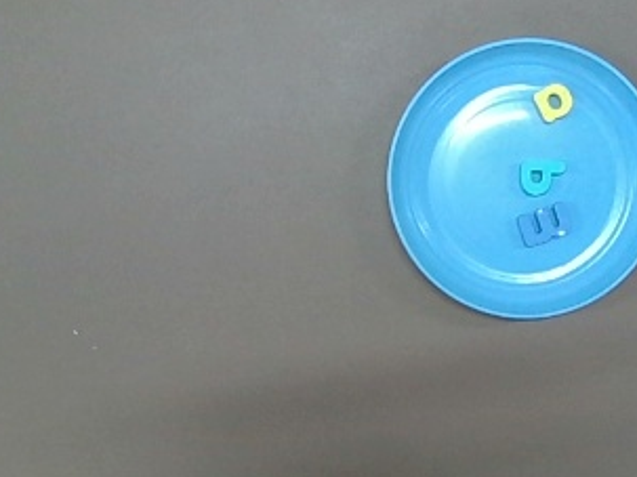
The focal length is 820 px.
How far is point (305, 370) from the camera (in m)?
0.605
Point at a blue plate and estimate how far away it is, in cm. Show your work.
Pixel: (526, 215)
Endpoints: (429, 80), (626, 277)
Apparent size = √((626 - 429)² + (277 - 80)²) = 279 px
Actual size ≈ 19.7 cm
Depth = focal length · actual size / apparent size = 820 · 19.7 / 279 = 57.9 cm
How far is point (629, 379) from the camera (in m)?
0.606
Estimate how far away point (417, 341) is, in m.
0.604
